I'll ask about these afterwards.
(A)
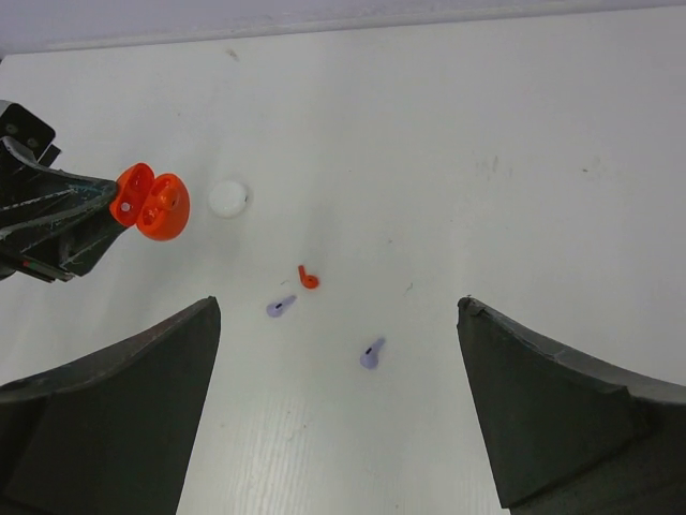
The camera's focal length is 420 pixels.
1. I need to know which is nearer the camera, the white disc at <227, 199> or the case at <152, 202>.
the case
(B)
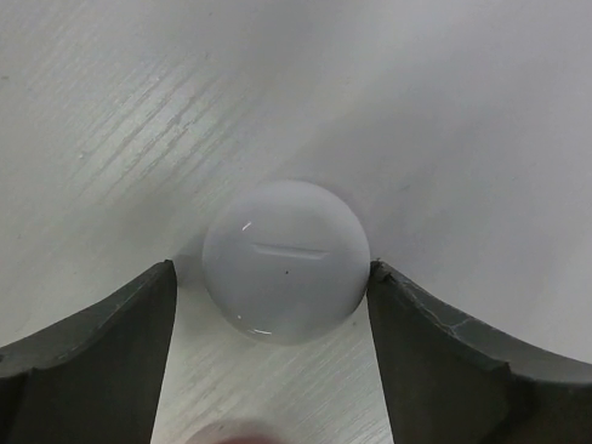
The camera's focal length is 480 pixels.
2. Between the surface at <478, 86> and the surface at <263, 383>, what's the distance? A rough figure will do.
~12 cm
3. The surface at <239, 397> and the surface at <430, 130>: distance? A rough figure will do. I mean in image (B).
~11 cm
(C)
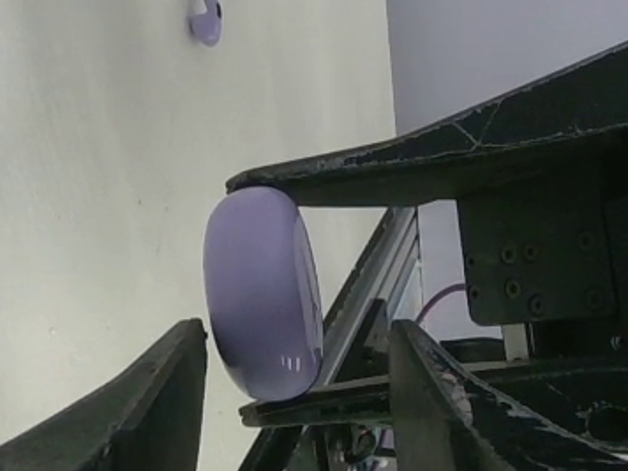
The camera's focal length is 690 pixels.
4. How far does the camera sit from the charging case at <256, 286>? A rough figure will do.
~14 cm
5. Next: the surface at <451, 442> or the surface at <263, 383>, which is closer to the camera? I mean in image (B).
the surface at <451, 442>
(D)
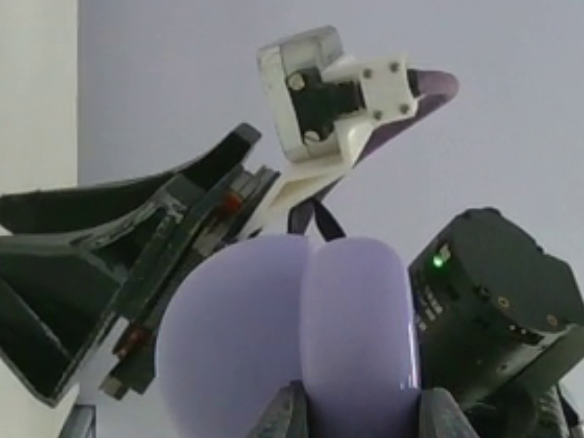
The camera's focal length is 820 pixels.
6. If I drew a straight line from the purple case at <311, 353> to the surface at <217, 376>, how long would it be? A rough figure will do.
~3 cm
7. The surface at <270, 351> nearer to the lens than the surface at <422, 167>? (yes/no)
yes
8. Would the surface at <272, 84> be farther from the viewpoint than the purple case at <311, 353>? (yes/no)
yes
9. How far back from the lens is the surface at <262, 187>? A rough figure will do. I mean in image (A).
~52 cm
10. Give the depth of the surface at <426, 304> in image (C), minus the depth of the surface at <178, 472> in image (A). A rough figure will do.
78 cm
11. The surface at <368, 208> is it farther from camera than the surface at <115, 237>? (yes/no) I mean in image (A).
yes
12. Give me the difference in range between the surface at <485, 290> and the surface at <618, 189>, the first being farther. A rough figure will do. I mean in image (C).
~3 cm
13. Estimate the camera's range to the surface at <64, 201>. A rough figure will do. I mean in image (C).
~24 cm
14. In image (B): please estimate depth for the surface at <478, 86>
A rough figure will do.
~14 cm
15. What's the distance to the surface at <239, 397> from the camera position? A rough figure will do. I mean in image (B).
~16 cm
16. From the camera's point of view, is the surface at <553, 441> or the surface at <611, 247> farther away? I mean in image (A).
the surface at <611, 247>
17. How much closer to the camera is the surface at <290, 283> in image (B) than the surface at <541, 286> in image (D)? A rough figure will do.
15 cm
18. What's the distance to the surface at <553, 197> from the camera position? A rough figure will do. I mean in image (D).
~81 cm
